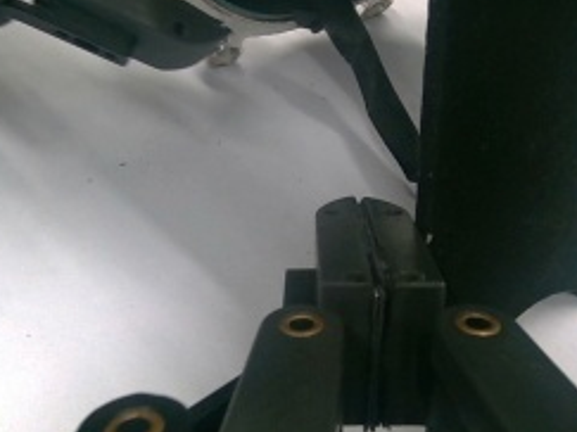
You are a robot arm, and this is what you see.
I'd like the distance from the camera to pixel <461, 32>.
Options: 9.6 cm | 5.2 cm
9.6 cm
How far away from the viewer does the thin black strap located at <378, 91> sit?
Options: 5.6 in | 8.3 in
5.6 in
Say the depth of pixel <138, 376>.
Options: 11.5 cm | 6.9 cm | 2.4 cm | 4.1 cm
11.5 cm
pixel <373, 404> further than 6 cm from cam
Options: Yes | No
Yes
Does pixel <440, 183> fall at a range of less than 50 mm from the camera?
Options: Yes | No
No
